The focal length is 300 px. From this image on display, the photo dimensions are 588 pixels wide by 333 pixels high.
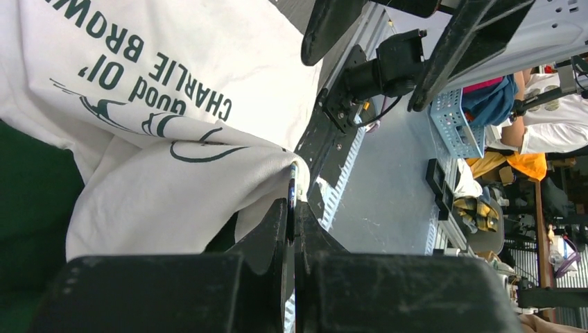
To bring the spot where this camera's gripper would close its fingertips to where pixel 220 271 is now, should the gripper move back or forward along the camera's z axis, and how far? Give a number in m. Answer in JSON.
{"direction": "back", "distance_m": 0.116}

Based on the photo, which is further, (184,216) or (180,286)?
(184,216)

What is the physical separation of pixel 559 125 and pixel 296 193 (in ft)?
5.540

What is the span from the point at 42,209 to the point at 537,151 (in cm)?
175.1

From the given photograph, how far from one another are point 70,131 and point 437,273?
0.956ft

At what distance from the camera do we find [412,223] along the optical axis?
2.229 ft

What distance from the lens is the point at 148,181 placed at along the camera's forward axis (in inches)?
7.36

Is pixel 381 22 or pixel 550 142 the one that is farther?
pixel 550 142

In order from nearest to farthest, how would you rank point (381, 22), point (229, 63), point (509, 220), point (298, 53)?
1. point (229, 63)
2. point (298, 53)
3. point (381, 22)
4. point (509, 220)

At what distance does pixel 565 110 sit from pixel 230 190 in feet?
5.641

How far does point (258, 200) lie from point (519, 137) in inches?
62.77

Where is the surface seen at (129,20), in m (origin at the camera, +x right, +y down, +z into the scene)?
(-0.162, -0.144, 0.291)

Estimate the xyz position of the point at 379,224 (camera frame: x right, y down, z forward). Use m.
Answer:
(0.165, 0.110, 0.578)

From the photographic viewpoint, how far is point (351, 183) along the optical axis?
53.1 centimetres

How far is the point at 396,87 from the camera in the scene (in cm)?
47.4

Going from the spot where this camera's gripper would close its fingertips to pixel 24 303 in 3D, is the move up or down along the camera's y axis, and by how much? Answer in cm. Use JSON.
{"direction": "down", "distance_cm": 7.3}

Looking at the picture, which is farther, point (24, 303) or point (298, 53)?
point (298, 53)

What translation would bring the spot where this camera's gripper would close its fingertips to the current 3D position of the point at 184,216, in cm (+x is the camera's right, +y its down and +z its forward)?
(-6.0, 1.0, 2.3)

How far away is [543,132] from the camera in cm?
134.4

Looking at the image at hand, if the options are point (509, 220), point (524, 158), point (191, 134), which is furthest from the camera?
point (509, 220)

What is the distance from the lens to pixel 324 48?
147 millimetres

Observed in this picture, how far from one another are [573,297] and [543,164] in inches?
47.35

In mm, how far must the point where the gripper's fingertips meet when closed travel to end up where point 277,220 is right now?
41

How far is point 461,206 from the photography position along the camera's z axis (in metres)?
1.372

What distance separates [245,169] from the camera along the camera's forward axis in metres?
0.160

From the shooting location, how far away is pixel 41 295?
0.208 metres

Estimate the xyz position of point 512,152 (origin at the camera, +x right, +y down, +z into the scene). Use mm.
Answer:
(1193, -82, 1623)
